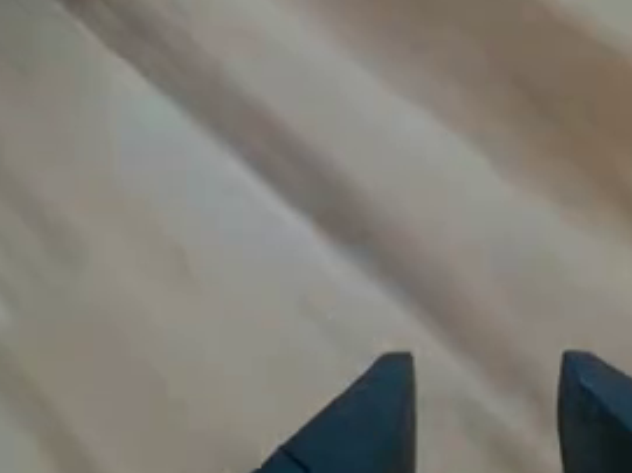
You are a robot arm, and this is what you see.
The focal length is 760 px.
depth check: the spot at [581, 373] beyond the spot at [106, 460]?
No.
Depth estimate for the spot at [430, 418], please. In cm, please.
18.5 cm.
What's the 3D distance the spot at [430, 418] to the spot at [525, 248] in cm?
4.9 cm.
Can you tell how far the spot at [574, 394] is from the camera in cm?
8.9 cm.
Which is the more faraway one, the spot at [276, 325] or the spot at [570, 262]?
The spot at [276, 325].
